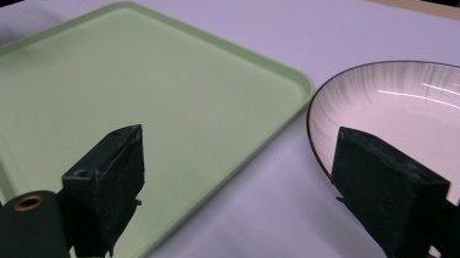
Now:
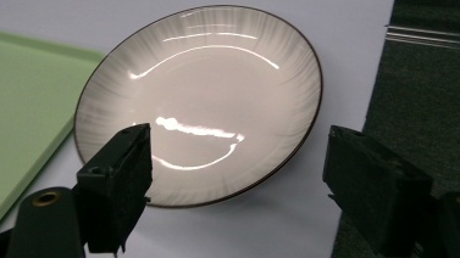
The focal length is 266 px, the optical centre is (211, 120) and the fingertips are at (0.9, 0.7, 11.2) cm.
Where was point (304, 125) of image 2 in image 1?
out of view
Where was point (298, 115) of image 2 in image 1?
out of view
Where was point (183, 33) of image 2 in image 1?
[402, 85]
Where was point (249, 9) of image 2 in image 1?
out of view
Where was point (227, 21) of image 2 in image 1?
out of view
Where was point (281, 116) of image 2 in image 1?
out of view
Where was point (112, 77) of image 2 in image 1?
[329, 102]
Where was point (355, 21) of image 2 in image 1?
out of view
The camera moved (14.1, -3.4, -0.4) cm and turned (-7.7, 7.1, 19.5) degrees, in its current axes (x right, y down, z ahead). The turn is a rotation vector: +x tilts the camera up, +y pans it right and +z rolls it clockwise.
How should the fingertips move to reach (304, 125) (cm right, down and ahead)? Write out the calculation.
In image 1: out of view, so can't triangulate
Estimated depth ≈ 16.6 cm
Right of the camera = (x - centre x) * depth / focal length = (304 - 211) * 16.6 / 266 = 5.8 cm
Down from the camera = (y - centre y) * depth / focal length = (125 - 120) * 16.6 / 266 = 0.3 cm
Offset = (right, down, depth) - fingertips = (5.8, 0.3, 16.6) - (0.9, 0.7, 11.2) = (4.9, -0.4, 5.4) cm
Between the fingers? no
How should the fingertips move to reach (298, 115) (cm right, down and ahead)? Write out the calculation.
In image 1: out of view, so can't triangulate
Estimated depth ≈ 18.2 cm
Right of the camera = (x - centre x) * depth / focal length = (298 - 211) * 18.2 / 266 = 6.0 cm
Down from the camera = (y - centre y) * depth / focal length = (115 - 120) * 18.2 / 266 = -0.3 cm
Offset = (right, down, depth) - fingertips = (6.0, -0.3, 18.2) - (0.9, 0.7, 11.2) = (5.1, -1.0, 7.0) cm
Between the fingers? no
